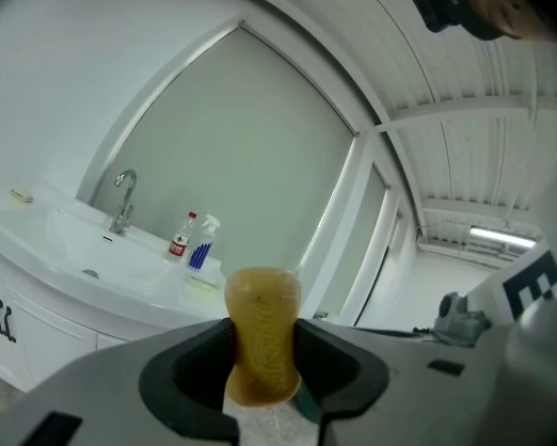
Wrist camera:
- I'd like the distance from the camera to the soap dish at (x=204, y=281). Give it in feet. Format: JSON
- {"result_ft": 1.8}
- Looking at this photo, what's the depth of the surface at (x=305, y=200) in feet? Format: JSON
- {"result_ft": 4.6}
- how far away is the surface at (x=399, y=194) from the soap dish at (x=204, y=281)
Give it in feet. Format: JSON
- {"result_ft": 9.5}
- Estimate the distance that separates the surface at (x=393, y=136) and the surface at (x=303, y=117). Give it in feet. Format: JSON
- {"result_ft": 4.2}
